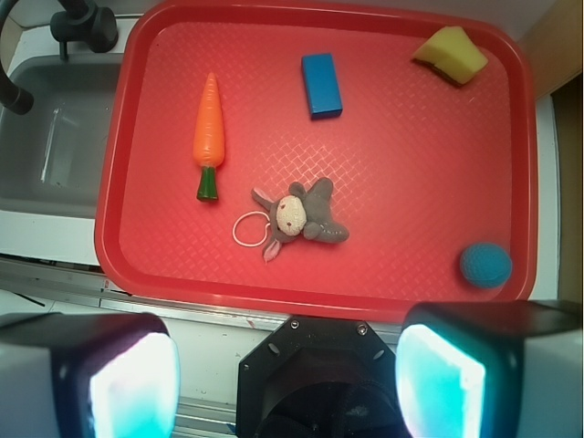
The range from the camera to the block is 282 mm.
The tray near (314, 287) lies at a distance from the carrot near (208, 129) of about 174 mm.
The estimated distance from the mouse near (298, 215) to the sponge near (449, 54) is 214 mm.
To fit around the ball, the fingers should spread 41 mm.
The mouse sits 241 mm from the camera.
